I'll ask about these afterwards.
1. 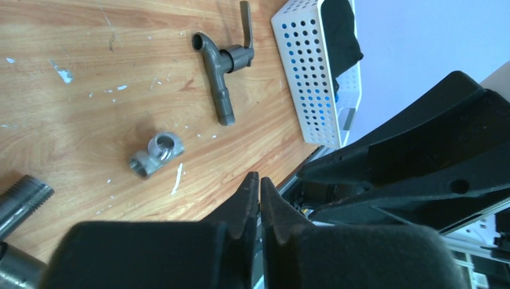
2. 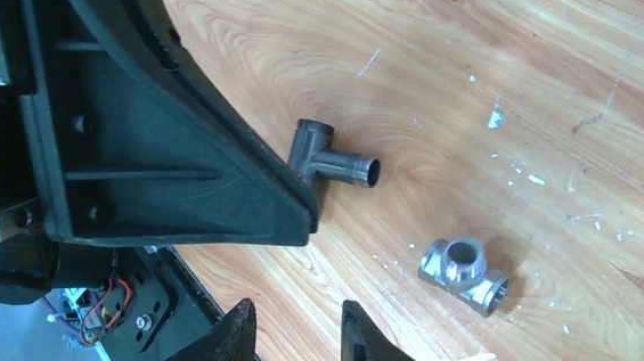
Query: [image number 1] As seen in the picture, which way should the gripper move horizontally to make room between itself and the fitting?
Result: Right.
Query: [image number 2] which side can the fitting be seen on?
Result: Right.
